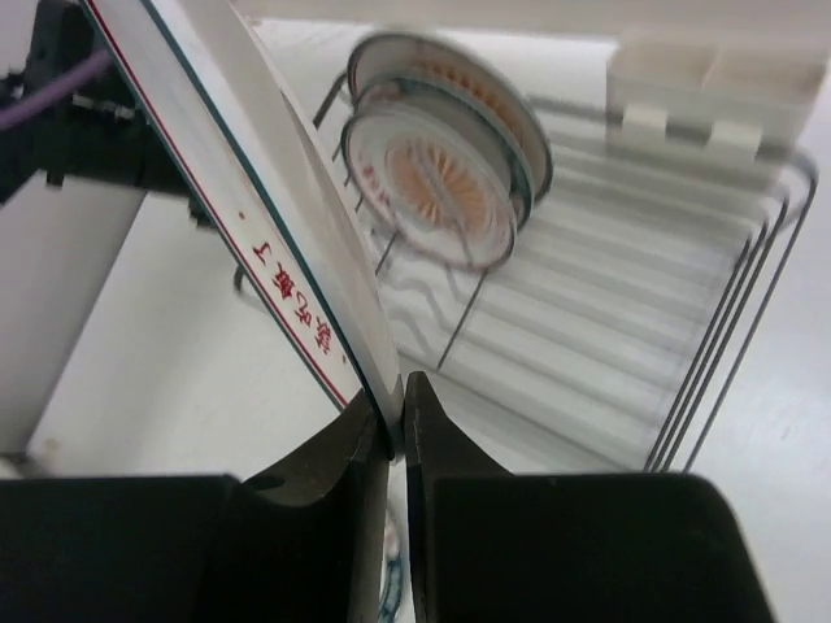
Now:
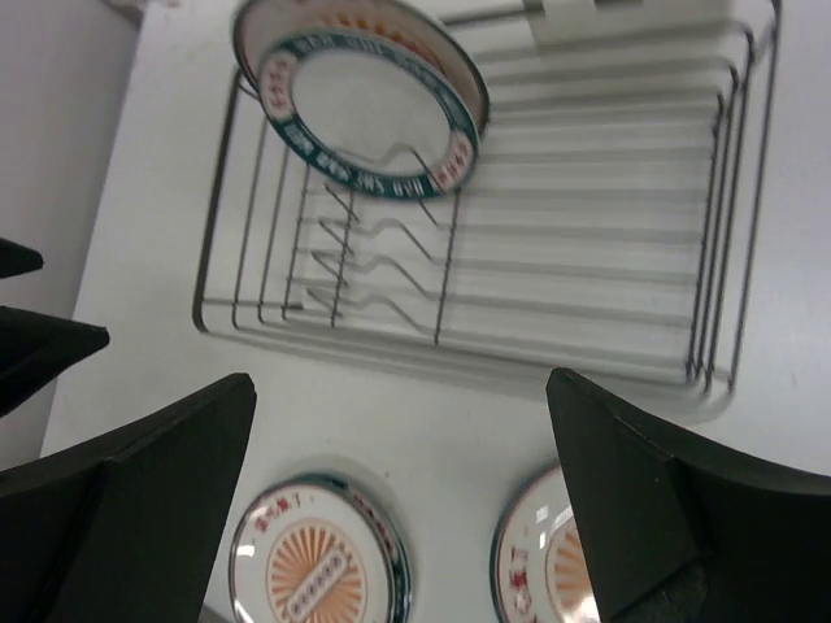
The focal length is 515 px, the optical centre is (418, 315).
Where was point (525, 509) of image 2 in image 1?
hidden
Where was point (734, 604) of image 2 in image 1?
on the gripper
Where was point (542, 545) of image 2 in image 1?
hidden
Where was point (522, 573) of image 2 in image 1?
hidden
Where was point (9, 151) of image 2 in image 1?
hidden
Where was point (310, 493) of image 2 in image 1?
hidden
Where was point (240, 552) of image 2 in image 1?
hidden
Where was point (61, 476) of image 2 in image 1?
on the gripper
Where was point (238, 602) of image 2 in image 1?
hidden
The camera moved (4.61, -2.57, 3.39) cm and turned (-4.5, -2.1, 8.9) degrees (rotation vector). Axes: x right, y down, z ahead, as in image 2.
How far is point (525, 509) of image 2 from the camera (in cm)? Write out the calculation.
Match in image 1: hidden, so can't triangulate
Depth by eye ≈ 39.2 cm
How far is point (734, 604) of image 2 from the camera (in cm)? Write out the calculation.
Match in image 1: it moves with the camera, so can't triangulate
Depth by eye ≈ 6.6 cm
